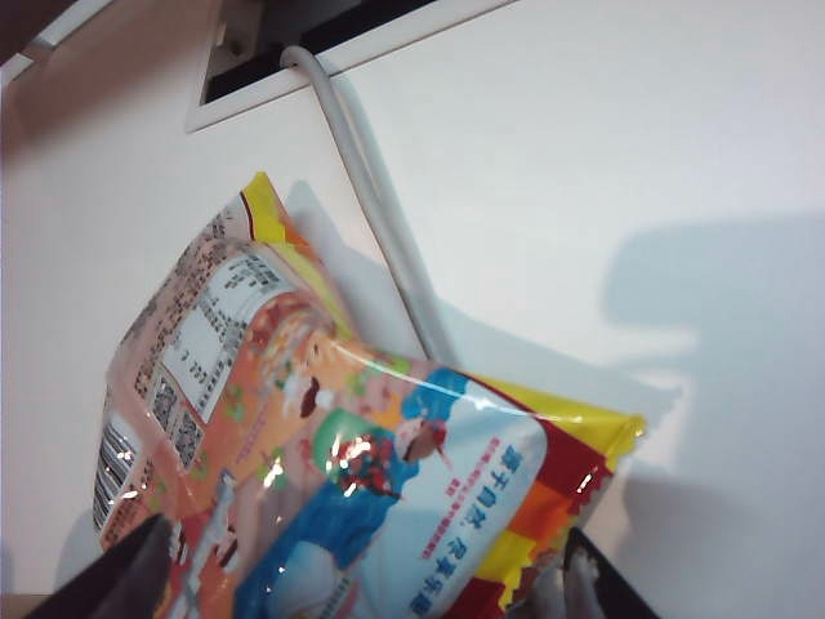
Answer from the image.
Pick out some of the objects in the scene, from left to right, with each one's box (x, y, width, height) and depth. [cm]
- colorful plastic snack bag: [94, 174, 549, 445], 11.9 cm
- white cable: [280, 46, 175, 319], 19.6 cm

